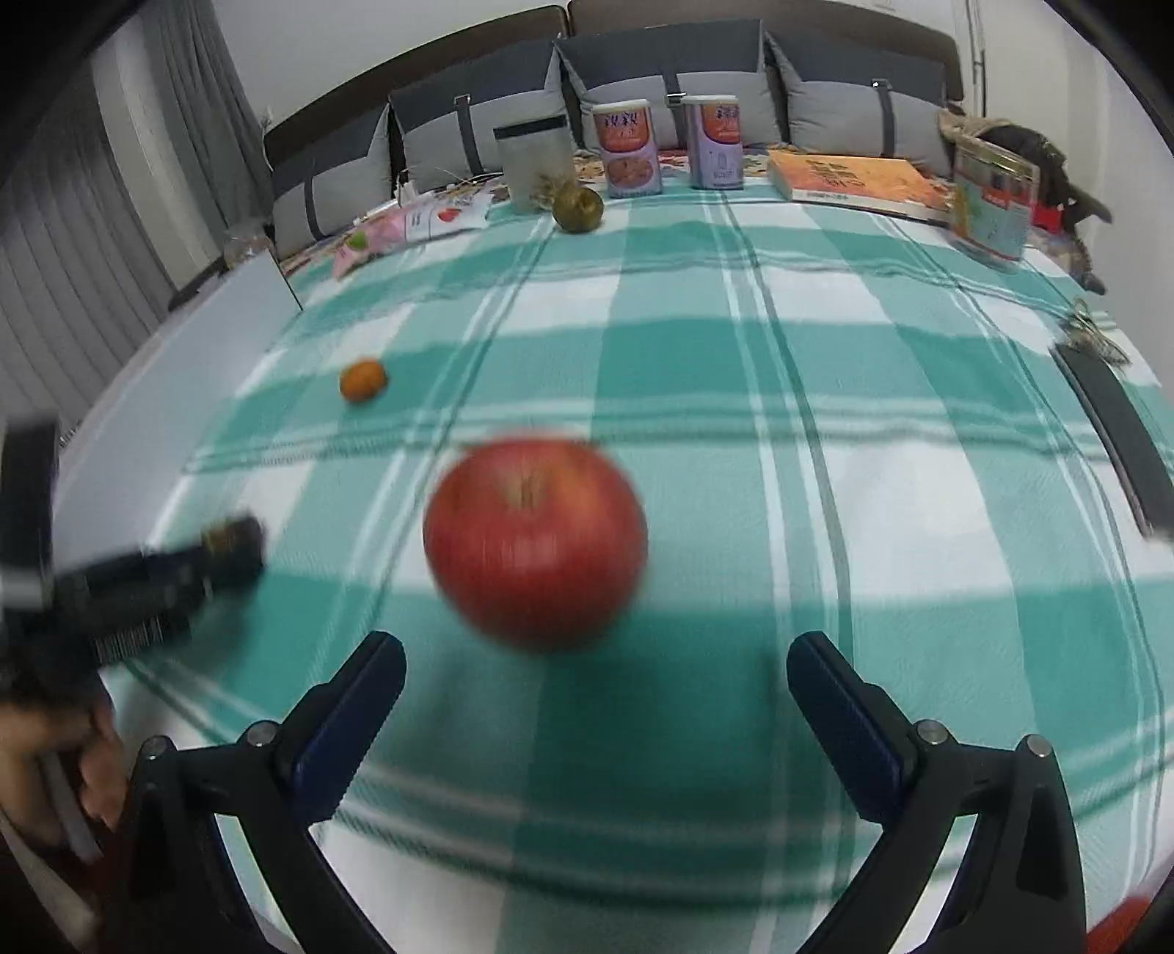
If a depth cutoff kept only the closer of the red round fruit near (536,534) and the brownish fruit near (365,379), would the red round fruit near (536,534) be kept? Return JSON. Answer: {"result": "yes"}
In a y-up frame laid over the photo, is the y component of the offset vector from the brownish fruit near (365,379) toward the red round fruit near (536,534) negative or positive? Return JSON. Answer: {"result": "negative"}
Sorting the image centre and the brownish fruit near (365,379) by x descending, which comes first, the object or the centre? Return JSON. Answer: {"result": "the centre"}
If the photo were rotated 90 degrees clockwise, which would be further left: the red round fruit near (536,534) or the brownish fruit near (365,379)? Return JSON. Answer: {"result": "the red round fruit"}
